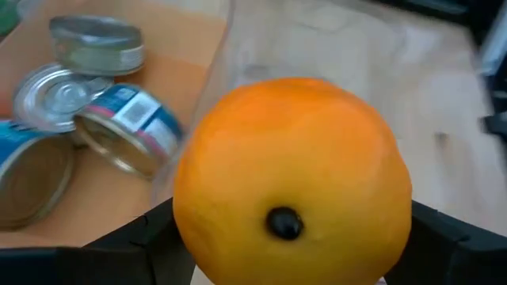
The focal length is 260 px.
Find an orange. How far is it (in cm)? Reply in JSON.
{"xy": [293, 187], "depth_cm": 6.0}
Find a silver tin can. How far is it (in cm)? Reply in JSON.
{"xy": [97, 43], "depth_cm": 24.2}
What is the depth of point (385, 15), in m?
0.441
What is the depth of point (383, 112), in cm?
34.0
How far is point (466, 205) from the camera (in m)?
0.294
